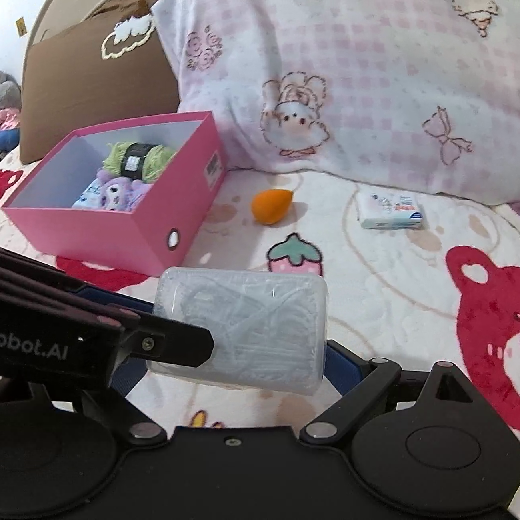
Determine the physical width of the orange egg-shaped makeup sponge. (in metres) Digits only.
0.047
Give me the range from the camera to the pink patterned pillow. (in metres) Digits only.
0.264
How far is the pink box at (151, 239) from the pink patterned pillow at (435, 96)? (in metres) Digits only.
0.396
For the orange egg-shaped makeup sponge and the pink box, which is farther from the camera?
orange egg-shaped makeup sponge
